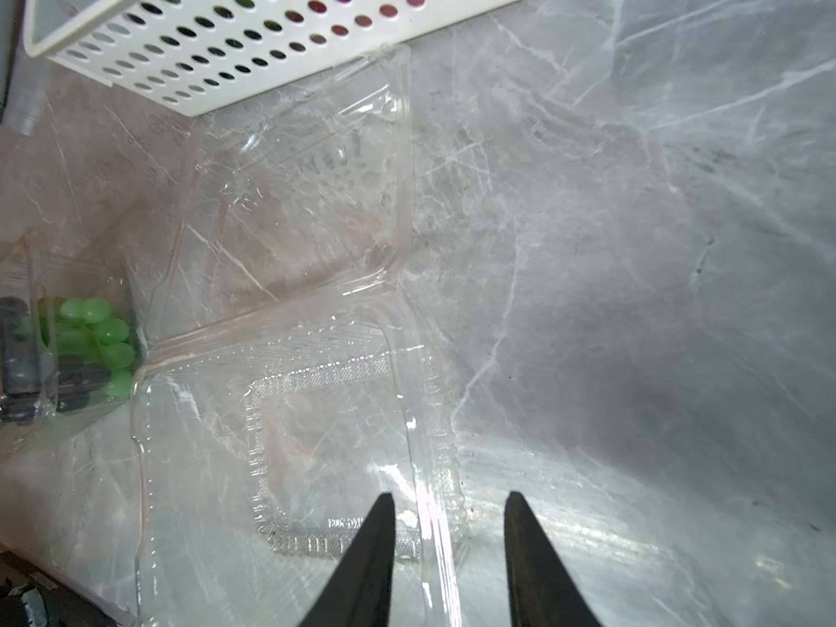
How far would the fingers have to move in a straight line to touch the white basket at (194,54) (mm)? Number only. 262
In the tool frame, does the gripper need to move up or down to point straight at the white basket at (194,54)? up
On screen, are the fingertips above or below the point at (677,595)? above
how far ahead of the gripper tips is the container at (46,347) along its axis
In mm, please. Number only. 134
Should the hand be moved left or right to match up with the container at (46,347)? left
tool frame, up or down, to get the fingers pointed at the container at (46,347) down
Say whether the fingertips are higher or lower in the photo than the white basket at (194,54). lower
